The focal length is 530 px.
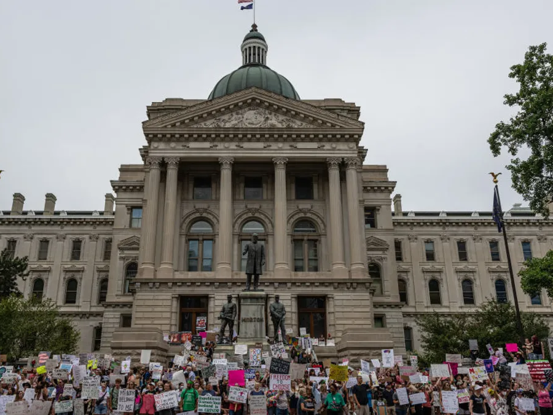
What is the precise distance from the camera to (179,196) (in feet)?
145

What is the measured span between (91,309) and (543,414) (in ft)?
151

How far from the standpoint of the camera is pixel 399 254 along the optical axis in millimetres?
58331

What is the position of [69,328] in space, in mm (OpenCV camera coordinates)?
(-17572, 10199, 44488)

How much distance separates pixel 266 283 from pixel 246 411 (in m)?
22.6

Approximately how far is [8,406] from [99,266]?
42.2 metres

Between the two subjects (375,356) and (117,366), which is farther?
(375,356)

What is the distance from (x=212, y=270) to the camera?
139ft

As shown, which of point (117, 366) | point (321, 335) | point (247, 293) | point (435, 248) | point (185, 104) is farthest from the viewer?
point (435, 248)

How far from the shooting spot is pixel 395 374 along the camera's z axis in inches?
753

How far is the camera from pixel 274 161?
42814 millimetres

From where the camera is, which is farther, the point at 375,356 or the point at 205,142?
the point at 205,142

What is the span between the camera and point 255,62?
193 ft

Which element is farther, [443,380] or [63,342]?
[63,342]

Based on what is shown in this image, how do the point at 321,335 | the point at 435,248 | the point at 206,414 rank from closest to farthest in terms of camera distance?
the point at 206,414, the point at 321,335, the point at 435,248

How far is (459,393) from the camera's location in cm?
1557

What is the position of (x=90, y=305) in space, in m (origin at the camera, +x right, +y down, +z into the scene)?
(-18.95, 9.95, 53.62)

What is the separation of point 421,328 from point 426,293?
5.39 metres

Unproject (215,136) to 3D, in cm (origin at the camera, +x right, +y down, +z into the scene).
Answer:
(-490, -576, 4289)

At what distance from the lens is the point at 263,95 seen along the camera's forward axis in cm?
4343

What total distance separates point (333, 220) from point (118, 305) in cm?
2036

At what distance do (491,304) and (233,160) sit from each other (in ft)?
76.0

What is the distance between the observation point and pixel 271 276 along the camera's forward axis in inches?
1552
